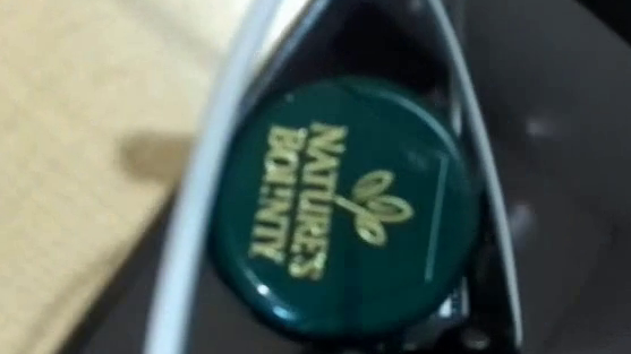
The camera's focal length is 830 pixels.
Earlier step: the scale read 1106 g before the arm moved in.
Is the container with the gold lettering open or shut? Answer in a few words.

It looks shut

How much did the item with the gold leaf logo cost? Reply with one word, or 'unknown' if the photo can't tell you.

Unknown

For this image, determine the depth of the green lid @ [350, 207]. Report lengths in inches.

Depth: 5.2 in.

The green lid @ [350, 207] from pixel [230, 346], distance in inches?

Around 3.9 in, point to point.

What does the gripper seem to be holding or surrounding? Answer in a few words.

A round, dark green-topped container

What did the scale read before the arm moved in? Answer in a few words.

1106 g

